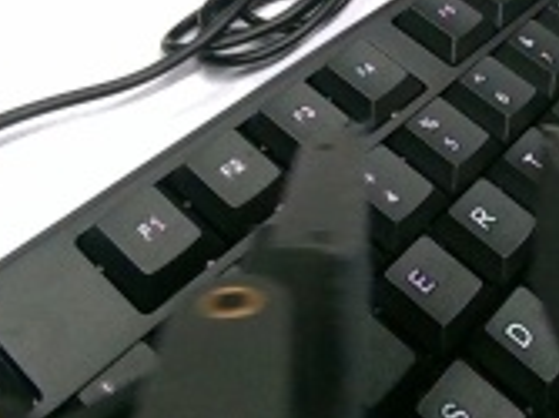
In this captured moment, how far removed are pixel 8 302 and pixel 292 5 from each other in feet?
0.35

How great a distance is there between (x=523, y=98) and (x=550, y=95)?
0.033 ft

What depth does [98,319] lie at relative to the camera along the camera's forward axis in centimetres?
12.3

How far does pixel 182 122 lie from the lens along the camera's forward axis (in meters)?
0.17

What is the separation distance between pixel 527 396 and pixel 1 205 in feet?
0.35

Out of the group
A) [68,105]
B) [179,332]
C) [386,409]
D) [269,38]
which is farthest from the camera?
[269,38]

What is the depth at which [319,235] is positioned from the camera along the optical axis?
0.08m

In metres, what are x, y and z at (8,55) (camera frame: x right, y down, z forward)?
(-0.062, -0.036, 0.176)

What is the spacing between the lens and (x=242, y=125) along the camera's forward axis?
14.6 centimetres

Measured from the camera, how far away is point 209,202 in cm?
13.4

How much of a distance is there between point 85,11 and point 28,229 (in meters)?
0.06

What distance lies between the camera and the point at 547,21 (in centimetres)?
16.5

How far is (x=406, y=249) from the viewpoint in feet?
0.42

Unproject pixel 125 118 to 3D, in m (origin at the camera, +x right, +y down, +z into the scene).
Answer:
(-0.034, -0.021, 0.168)

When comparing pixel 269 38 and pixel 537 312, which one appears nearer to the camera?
pixel 537 312

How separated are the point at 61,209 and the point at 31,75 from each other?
38 mm

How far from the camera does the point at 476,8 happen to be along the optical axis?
0.17 meters

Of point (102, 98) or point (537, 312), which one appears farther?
point (102, 98)

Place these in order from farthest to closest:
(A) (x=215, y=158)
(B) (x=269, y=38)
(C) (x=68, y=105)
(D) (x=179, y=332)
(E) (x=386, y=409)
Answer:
(B) (x=269, y=38) → (C) (x=68, y=105) → (A) (x=215, y=158) → (E) (x=386, y=409) → (D) (x=179, y=332)

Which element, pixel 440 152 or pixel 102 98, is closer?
pixel 440 152

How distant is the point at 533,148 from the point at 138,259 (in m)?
0.08

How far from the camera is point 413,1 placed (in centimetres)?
16.8

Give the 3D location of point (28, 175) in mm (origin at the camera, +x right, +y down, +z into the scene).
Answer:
(-51, -7, 159)
